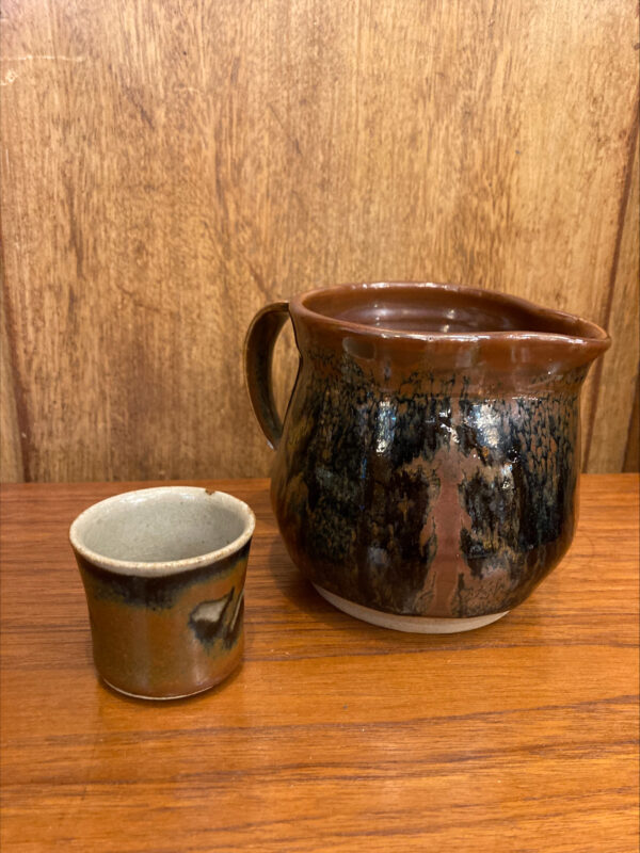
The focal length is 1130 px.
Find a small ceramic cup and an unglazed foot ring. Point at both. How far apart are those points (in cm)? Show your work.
Small ceramic cup: at (165, 586), depth ≈ 39.0 cm
Unglazed foot ring: at (408, 622), depth ≈ 44.9 cm
Gap in the image plane ≈ 9.1 cm
Depth gap = 44.9 - 39.0 = 5.9 cm
Total distance = √(gap in the image plane² + depth gap²) = √(9.1² + 5.9²) = 10.8 cm
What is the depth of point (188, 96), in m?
0.537
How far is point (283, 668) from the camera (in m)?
0.434
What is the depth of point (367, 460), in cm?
42.1
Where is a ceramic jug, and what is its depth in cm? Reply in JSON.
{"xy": [425, 446], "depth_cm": 41.4}
